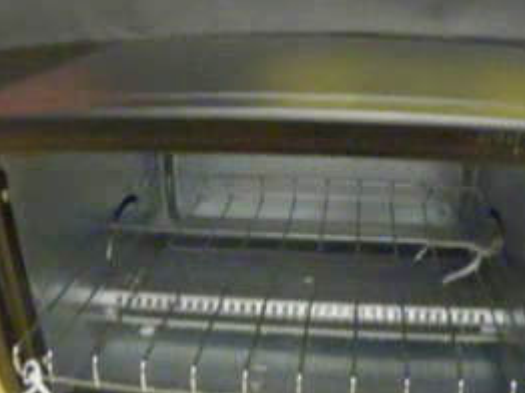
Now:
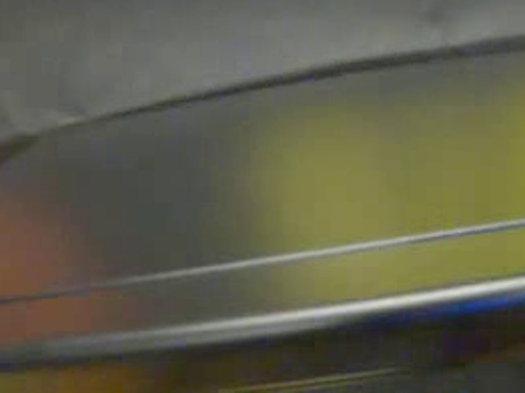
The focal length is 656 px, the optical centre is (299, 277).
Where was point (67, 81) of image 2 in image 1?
[135, 7]
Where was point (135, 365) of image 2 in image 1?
[215, 128]
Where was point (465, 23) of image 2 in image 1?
[456, 18]
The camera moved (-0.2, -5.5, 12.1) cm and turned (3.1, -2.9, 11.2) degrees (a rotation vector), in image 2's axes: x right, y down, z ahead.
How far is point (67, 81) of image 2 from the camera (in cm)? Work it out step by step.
Same point in image 1: (135, 7)
Lens distortion: too large to triangulate
Estimated depth: about 43.1 cm
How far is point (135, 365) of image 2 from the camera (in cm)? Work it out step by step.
Same point in image 1: (215, 128)
Lens distortion: too large to triangulate
Estimated depth: about 9.6 cm
